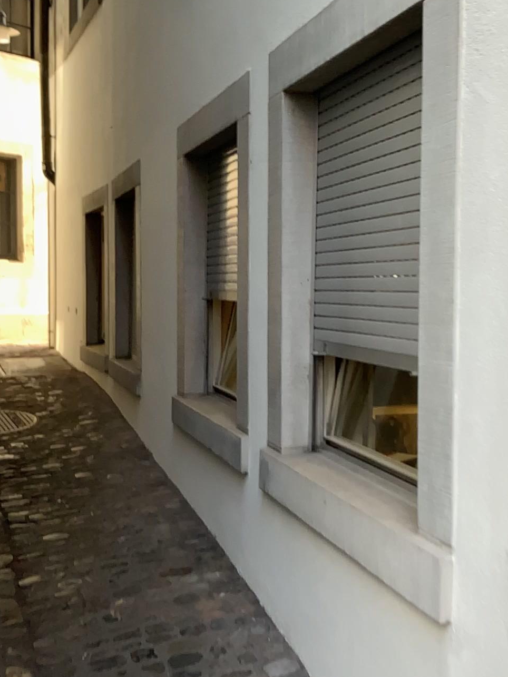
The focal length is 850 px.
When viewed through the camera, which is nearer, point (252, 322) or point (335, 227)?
point (335, 227)

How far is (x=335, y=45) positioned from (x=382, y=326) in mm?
766

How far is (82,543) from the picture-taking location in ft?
11.5

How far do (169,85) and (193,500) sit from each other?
2065 mm

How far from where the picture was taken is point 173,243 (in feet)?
13.7

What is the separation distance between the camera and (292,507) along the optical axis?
2627mm

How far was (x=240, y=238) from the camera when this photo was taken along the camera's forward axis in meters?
3.14

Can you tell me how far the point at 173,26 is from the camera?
4.20 meters

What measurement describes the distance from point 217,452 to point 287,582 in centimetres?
94

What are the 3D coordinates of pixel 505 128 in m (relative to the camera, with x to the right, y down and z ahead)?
(0.46, -0.38, 1.51)

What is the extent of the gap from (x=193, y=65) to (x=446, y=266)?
246 centimetres

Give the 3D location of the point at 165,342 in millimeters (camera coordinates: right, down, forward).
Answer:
(-453, 17, 4376)

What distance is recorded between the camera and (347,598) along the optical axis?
2.22 meters

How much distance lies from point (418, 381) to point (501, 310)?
0.33m

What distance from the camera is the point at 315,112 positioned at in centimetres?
265

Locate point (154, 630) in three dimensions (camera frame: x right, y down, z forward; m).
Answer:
(-0.32, 0.94, 2.77)

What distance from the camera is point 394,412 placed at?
2356mm

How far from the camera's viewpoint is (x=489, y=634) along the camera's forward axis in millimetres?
1581

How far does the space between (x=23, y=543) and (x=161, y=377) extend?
1.23 meters
